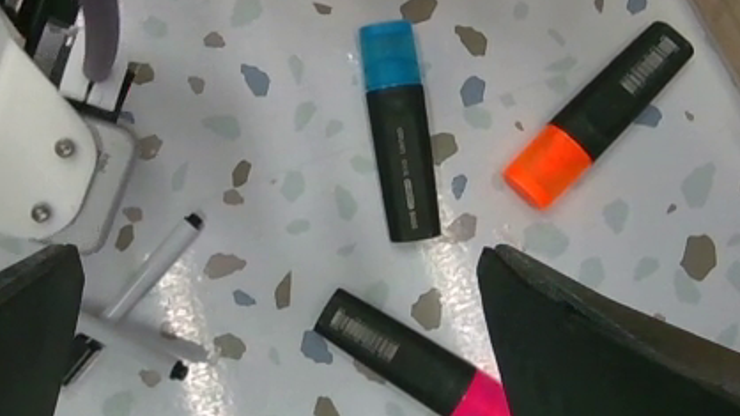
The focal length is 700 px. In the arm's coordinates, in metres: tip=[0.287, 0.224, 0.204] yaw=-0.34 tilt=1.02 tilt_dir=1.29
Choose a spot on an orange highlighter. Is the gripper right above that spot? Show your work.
Orange highlighter: pixel (585, 128)
Where the gripper would land: (317, 272)
Gap right in the picture ≈ 0.123 m
Gap up in the picture ≈ 0.065 m
Picture right, in the arm's axes = (cos(yaw), sin(yaw)) = (cos(-0.34), sin(-0.34)) = (0.943, -0.333)
Picture up, in the arm's axes = (-sin(yaw), cos(yaw)) = (0.333, 0.943)
Move = gap right × picture right + gap up × picture up = 0.123 × (0.943, -0.333) + 0.065 × (0.333, 0.943) = (0.138, 0.020) m
Goal = tip + move = (0.287, 0.224) + (0.138, 0.020) = (0.425, 0.244) m
Length of the move = √(0.138² + 0.020²) = 0.139 m
Lined up (within 0.02 m)? 0.139 ≥ 0.02, so no
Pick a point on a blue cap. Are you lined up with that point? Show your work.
Blue cap: pixel (388, 53)
Where the gripper would land: (317, 272)
Gap right in the picture ≈ 0.035 m
Gap up in the picture ≈ 0.102 m
Picture right, in the arm's axes = (cos(yaw), sin(yaw)) = (cos(-0.34), sin(-0.34)) = (0.943, -0.333)
Picture up, in the arm's axes = (-sin(yaw), cos(yaw)) = (0.333, 0.943)
Move = gap right × picture right + gap up × picture up = 0.035 × (0.943, -0.333) + 0.102 × (0.333, 0.943) = (0.067, 0.085) m
Goal = tip + move = (0.287, 0.224) + (0.067, 0.085) = (0.354, 0.309) m
Length of the move = √(0.067² + 0.085²) = 0.108 m
Lined up (within 0.02 m)? 0.108 ≥ 0.02, so no
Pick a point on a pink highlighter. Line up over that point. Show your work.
Pink highlighter: pixel (404, 358)
Where the gripper would land: (317, 272)
Gap right in the picture ≈ 0.039 m
Gap up in the picture ≈ -0.039 m
Picture right, in the arm's axes = (cos(yaw), sin(yaw)) = (cos(-0.34), sin(-0.34)) = (0.943, -0.333)
Picture up, in the arm's axes = (-sin(yaw), cos(yaw)) = (0.333, 0.943)
Move = gap right × picture right + gap up × picture up = 0.039 × (0.943, -0.333) + (-0.039) × (0.333, 0.943) = (0.024, -0.050) m
Goal = tip + move = (0.287, 0.224) + (0.024, -0.050) = (0.311, 0.174) m
Length of the move = √(0.024² + (-0.050)²) = 0.055 m
Already lined up (within 0.02 m)? 0.055 ≥ 0.02, so no
